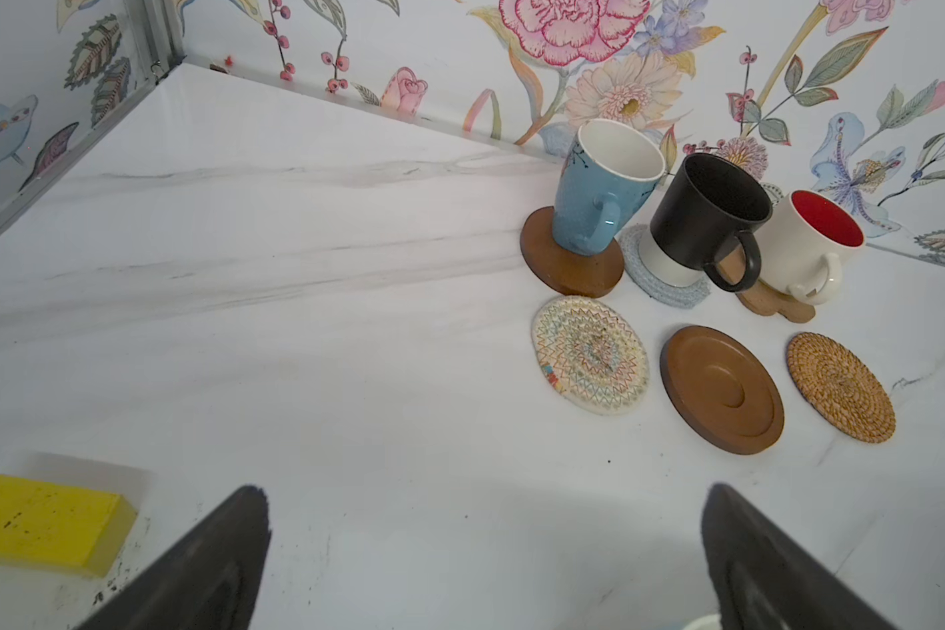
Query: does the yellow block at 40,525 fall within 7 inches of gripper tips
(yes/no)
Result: no
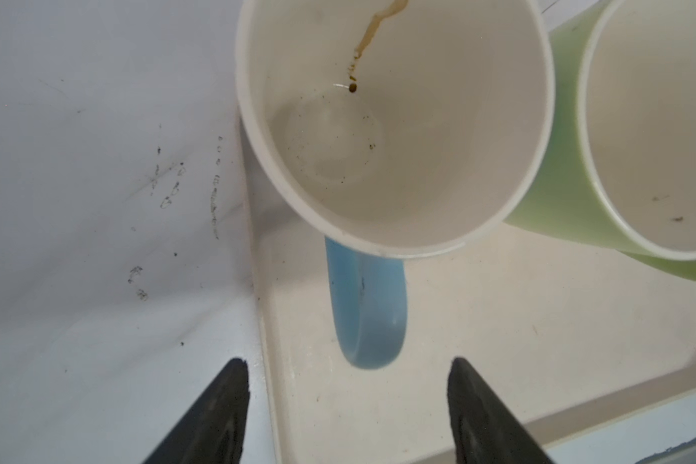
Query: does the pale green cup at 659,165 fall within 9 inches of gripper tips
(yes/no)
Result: yes
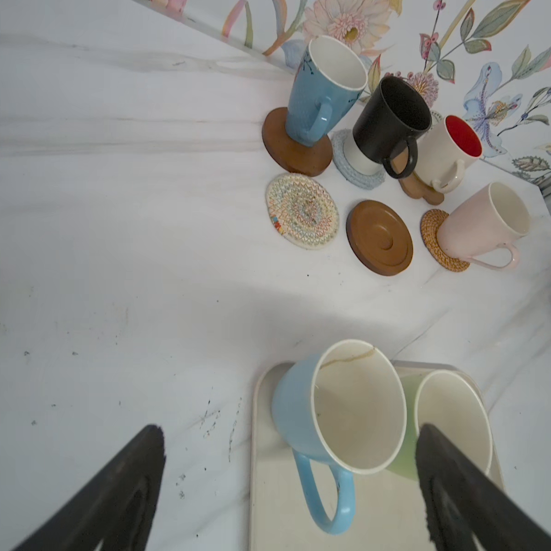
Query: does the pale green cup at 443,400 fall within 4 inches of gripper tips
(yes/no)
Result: no
